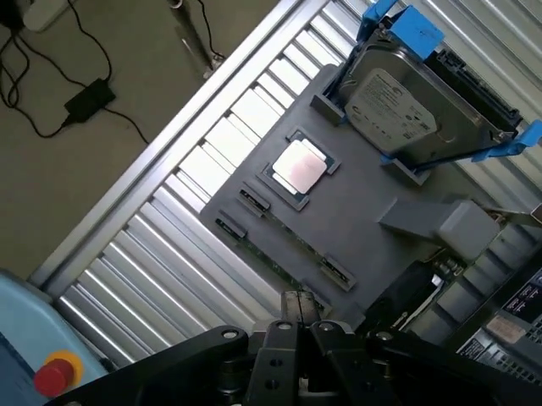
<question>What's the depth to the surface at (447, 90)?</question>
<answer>Close to 18.7 cm.</answer>
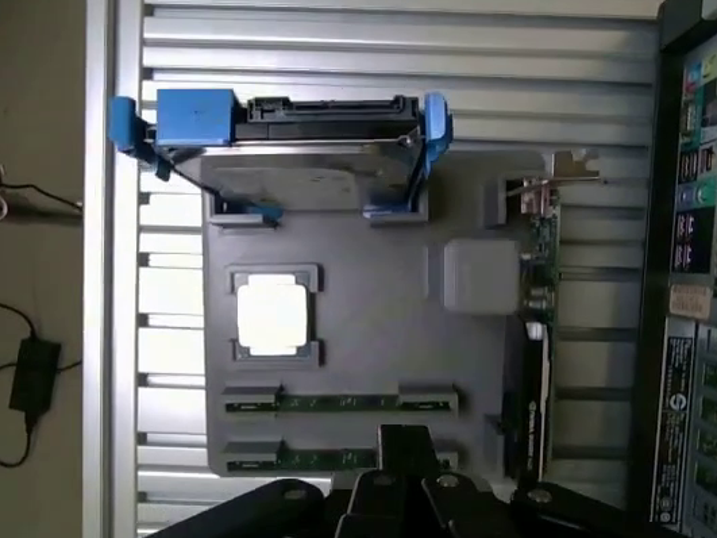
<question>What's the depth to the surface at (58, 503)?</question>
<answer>Close to 125.0 cm.</answer>
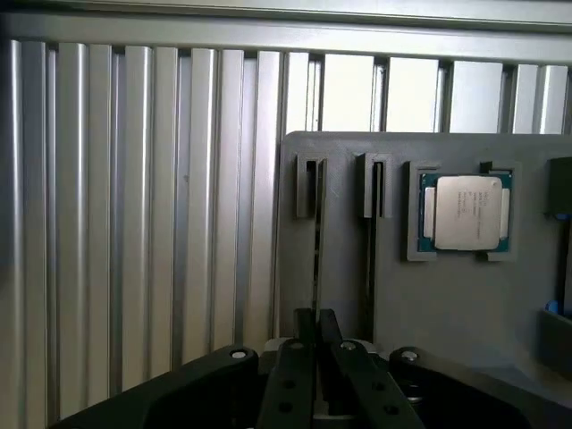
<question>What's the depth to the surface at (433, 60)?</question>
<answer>Close to 21.3 cm.</answer>
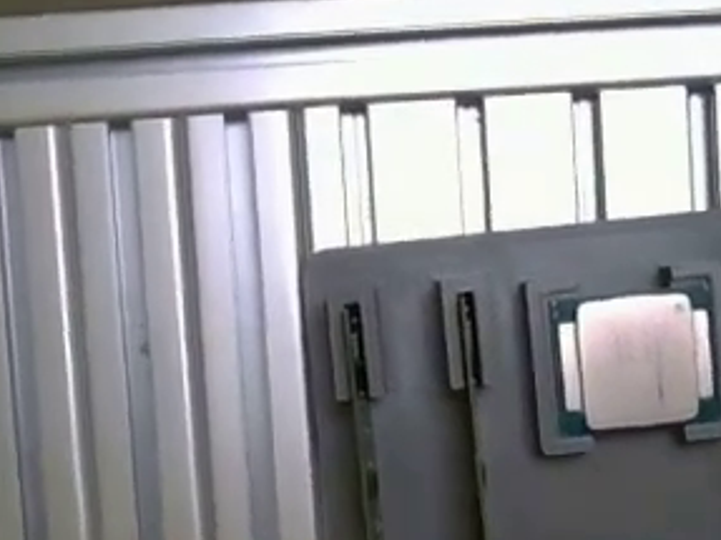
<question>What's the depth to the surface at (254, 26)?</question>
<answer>Close to 34.7 cm.</answer>
